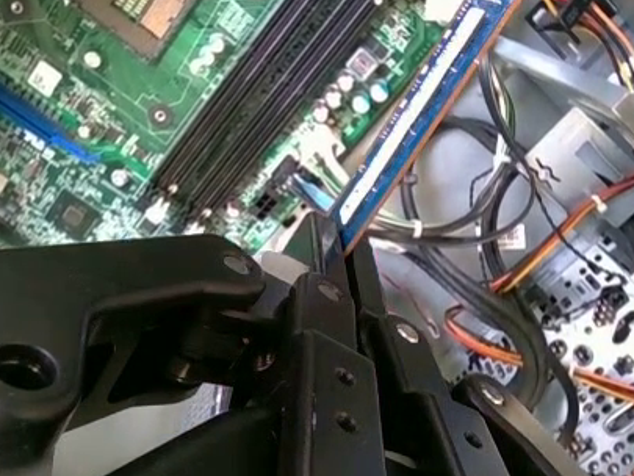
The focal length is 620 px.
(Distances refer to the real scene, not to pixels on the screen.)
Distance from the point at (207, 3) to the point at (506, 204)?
7.0 in.
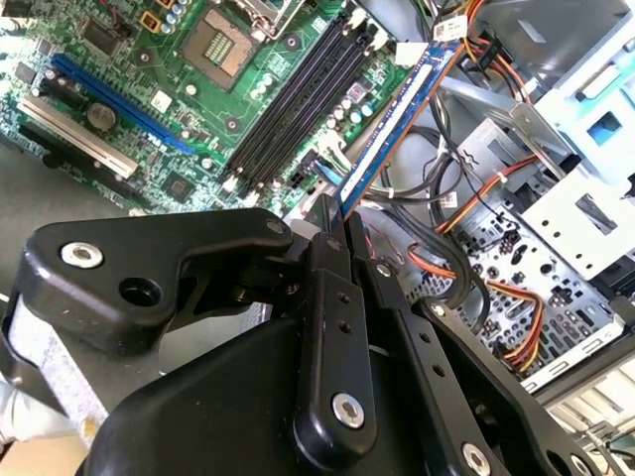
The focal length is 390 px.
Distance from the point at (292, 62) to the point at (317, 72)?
0.8 in.
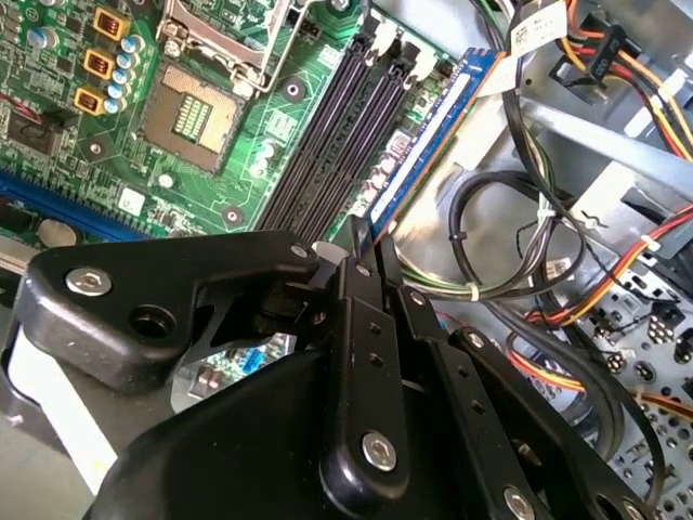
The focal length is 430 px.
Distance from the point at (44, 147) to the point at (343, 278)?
7.5 in.
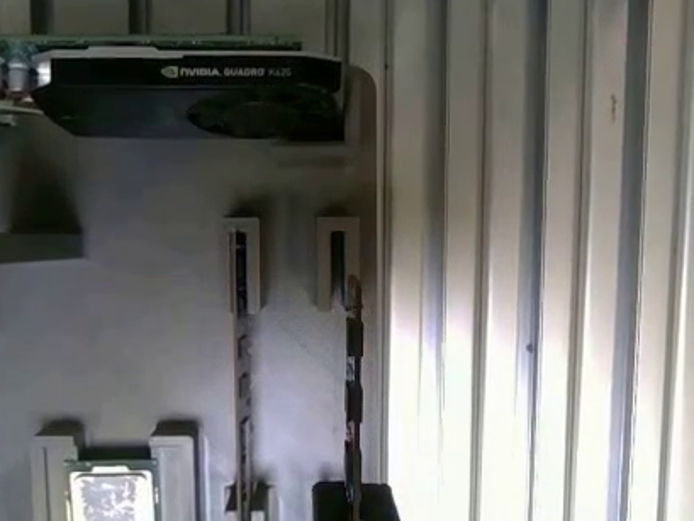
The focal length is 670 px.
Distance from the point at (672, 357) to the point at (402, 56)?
6.5 in.
